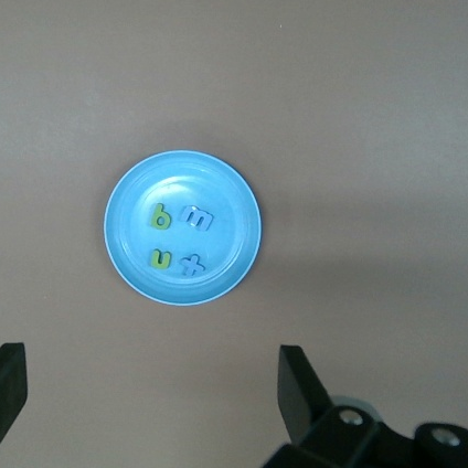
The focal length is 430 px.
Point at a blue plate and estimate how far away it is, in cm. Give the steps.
Pixel: (181, 216)
Endpoints: (127, 172), (238, 283)
Span in pixels = sqrt((238 - 127)^2 + (283 - 172)^2) = 157 px
Real span ≈ 20.0 cm
Distance = focal length * real span / span in pixels = 430 * 20.0 / 157 = 54.8 cm
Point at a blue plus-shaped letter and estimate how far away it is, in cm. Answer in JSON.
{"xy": [193, 268], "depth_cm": 56.6}
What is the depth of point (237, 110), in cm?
55.1
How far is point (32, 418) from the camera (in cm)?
61.1
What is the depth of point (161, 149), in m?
0.561
